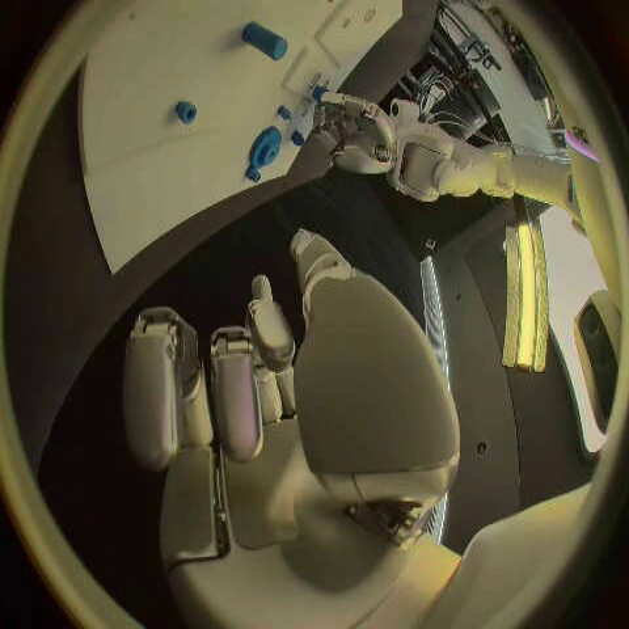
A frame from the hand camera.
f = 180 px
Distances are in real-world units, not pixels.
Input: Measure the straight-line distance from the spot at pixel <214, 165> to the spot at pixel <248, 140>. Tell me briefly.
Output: I get 5.7 cm.
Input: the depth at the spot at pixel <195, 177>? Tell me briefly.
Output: Close to 15.8 cm.
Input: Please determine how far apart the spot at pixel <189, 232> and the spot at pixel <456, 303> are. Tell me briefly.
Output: It's about 237.3 cm.
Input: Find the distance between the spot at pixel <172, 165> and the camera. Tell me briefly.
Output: I'd estimate 11.7 cm.
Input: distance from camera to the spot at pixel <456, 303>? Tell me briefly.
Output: About 163.4 cm.
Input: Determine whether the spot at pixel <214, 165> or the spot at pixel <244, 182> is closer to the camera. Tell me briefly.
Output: the spot at pixel <214, 165>
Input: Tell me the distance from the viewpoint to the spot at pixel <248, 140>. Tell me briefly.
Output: The depth is 18.8 cm.
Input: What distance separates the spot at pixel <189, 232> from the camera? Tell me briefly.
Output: That's 23.4 cm.
